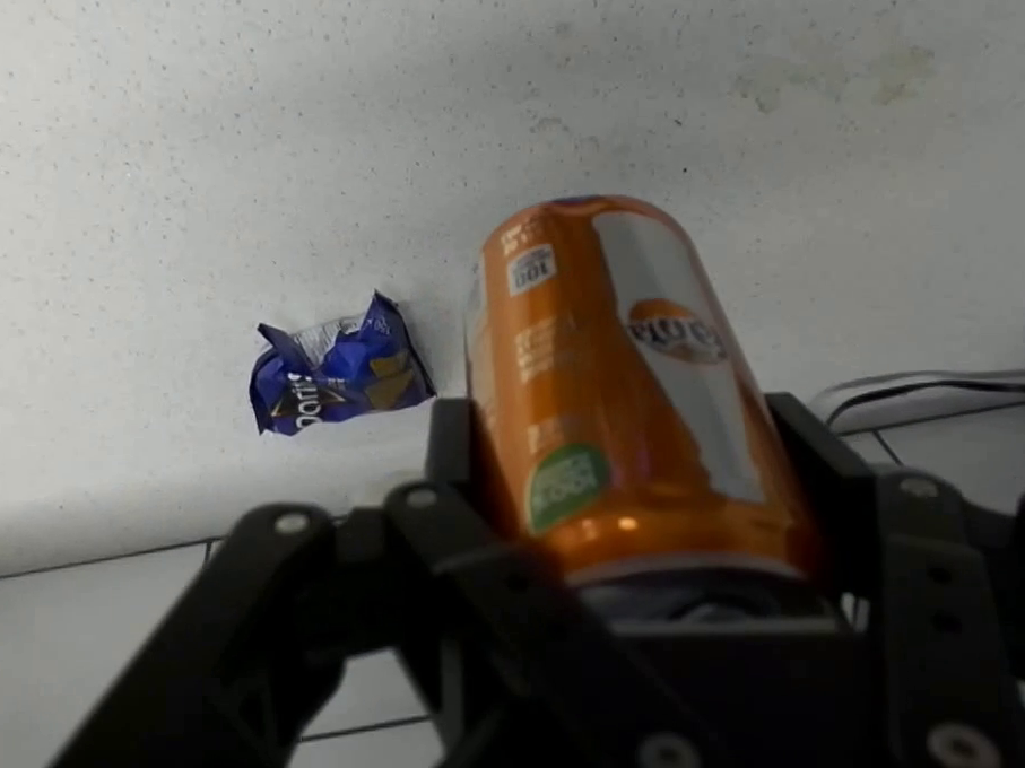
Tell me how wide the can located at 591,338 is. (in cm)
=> Looks like 5.0 centimetres.
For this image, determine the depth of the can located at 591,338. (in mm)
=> Around 144 millimetres.
